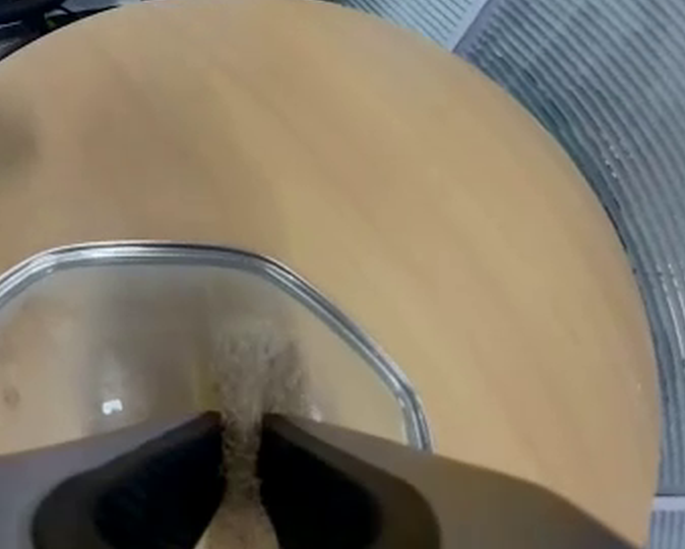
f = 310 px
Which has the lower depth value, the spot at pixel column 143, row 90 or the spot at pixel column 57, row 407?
the spot at pixel column 57, row 407

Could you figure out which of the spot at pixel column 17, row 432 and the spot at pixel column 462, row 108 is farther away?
the spot at pixel column 462, row 108

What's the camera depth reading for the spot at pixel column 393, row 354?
0.194 m

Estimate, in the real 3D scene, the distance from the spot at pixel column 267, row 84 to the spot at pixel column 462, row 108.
0.259 m

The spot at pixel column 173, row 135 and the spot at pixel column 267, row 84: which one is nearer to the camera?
the spot at pixel column 173, row 135

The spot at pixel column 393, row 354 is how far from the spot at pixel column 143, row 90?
0.263 m

